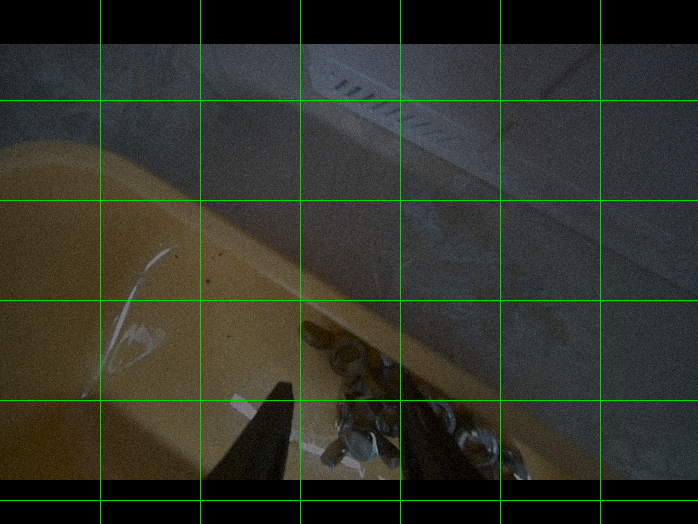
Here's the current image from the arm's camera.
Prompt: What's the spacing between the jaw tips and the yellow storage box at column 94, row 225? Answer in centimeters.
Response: 11.8 centimeters

